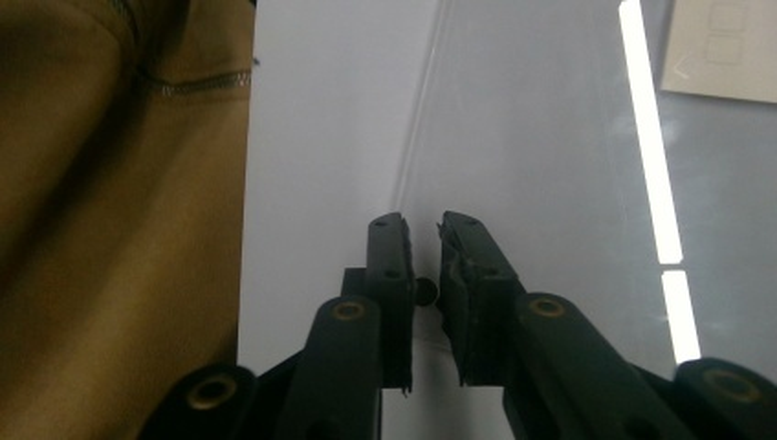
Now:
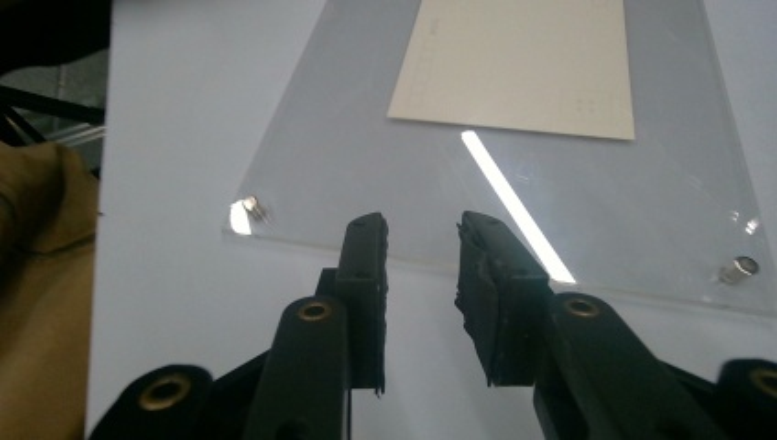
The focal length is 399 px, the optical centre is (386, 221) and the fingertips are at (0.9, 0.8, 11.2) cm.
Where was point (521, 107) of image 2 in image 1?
out of view
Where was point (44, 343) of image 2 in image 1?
[181, 233]
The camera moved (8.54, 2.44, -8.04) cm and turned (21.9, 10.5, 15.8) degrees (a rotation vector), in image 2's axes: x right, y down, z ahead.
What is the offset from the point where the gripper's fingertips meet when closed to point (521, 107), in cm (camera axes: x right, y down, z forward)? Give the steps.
Match in image 1: out of view, so can't triangulate
Depth by eye ~ 22.2 cm
Right of the camera = (x - centre x) * depth / focal length = (521 - 386) * 22.2 / 399 = 7.5 cm
Down from the camera = (y - centre y) * depth / focal length = (107 - 221) * 22.2 / 399 = -6.3 cm
From the fingertips = (right, down, depth) - fingertips = (7.5, -6.3, 22.2) - (0.9, 0.8, 11.2) = (6.6, -7.1, 11.0) cm
Is that point where the fingertips would close? no
